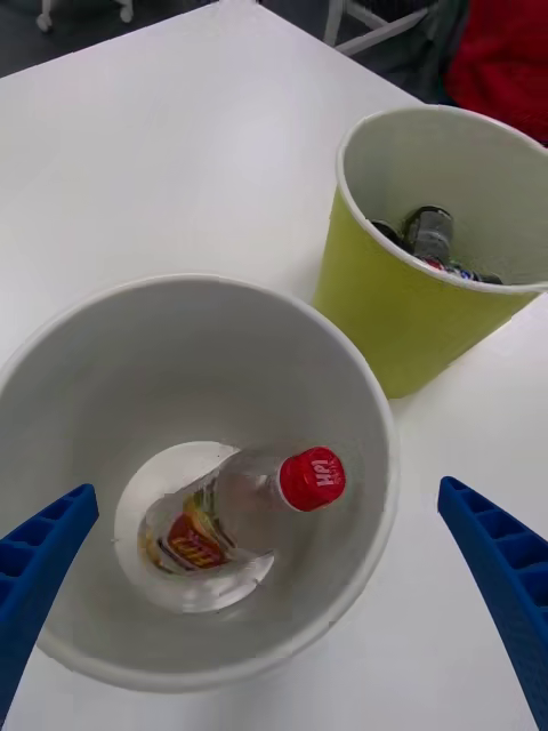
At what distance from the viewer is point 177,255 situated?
559mm

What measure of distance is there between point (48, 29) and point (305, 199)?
265.8cm

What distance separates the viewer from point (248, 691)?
14.15 inches

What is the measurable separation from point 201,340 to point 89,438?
0.350 feet

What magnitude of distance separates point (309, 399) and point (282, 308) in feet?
0.24

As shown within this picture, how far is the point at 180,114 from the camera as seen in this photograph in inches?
27.50

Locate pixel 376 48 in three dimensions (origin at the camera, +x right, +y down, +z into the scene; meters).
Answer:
(0.593, -1.823, 2.538)

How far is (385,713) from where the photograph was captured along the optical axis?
1.191ft

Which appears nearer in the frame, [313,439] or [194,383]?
[313,439]

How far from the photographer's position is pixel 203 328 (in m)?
0.30

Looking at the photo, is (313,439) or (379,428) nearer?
(379,428)

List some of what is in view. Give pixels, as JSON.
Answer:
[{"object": "plastic bottle", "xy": [234, 514]}]

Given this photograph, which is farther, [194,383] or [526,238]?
[526,238]

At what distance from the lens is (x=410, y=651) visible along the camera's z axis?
1.267 ft

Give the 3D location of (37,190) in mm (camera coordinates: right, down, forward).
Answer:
(-308, -233, 583)

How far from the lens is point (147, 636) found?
24.6 cm

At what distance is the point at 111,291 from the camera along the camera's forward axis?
0.26 m

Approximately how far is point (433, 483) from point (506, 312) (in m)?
0.21
